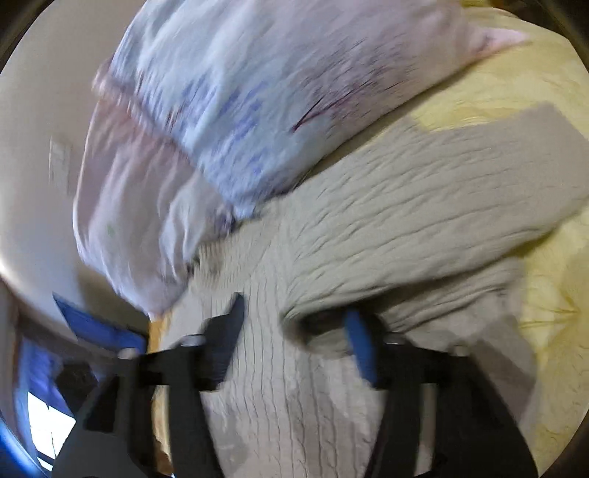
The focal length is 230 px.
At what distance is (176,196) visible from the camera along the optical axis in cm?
32.8

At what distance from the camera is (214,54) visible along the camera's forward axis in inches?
6.24

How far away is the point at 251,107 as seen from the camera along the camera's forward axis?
193 millimetres

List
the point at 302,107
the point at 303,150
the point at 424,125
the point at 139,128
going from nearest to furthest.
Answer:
the point at 424,125 → the point at 302,107 → the point at 303,150 → the point at 139,128

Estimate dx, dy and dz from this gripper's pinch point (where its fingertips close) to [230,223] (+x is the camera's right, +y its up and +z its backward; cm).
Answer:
(-10.0, 6.1, -21.7)

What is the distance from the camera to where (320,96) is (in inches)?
6.85

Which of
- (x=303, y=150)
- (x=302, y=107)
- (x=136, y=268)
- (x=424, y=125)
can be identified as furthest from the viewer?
(x=136, y=268)

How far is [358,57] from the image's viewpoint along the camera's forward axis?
13.9cm

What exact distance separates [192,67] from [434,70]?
24.4cm

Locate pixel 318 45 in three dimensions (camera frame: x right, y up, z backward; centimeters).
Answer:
(2.1, 16.4, -13.8)

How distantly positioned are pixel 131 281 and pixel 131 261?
0.074 meters

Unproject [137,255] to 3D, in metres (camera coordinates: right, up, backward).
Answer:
(-0.313, -0.033, -0.373)

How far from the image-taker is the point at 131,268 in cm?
39.3

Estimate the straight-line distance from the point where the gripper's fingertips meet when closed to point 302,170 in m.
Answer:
0.157

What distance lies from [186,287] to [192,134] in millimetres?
328

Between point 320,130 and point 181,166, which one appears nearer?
point 320,130

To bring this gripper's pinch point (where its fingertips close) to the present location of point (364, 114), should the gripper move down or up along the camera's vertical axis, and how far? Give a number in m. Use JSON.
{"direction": "up", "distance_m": 0.154}

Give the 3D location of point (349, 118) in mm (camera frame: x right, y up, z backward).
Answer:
(52, 114, -187)

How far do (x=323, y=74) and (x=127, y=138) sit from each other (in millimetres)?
304

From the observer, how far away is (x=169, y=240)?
374 mm

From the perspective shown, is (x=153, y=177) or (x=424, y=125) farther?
(x=153, y=177)

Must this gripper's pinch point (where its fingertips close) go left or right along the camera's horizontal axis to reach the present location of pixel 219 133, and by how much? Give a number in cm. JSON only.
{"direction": "left", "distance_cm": 8.5}

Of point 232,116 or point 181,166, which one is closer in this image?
point 232,116

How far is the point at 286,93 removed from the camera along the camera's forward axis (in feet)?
0.579

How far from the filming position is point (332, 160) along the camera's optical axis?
231 mm

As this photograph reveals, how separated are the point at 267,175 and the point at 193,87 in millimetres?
140

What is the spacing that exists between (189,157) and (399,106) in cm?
28.8
